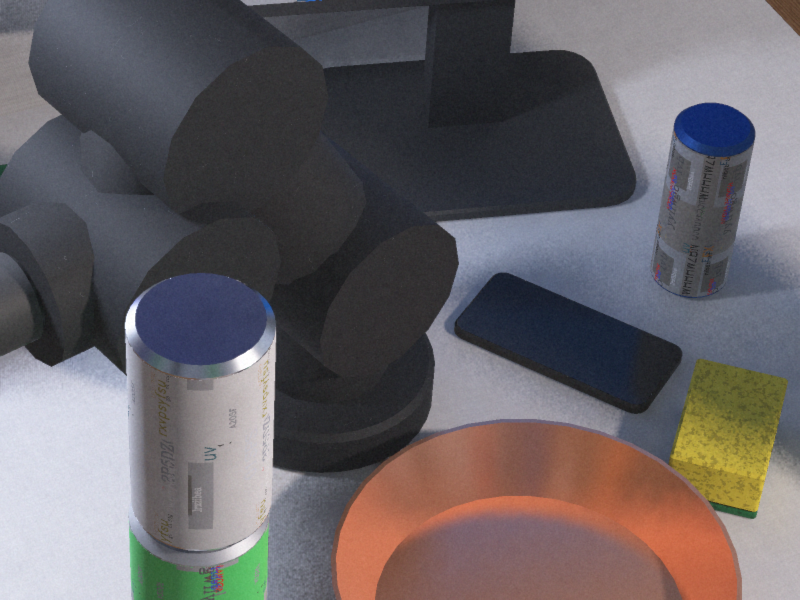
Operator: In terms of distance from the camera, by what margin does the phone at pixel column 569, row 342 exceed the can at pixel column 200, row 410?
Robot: 1.8 feet
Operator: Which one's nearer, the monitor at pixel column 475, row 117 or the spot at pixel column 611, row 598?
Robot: the spot at pixel column 611, row 598
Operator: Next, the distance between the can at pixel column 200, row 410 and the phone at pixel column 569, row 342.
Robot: 1.9 feet
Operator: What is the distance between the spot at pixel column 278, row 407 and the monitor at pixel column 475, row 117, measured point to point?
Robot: 1.1 feet
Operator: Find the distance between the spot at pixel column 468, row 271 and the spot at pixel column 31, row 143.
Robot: 1.4 feet
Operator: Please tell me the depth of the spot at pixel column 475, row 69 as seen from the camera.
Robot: 5.8 feet
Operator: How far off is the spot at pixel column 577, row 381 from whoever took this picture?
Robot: 5.3 feet
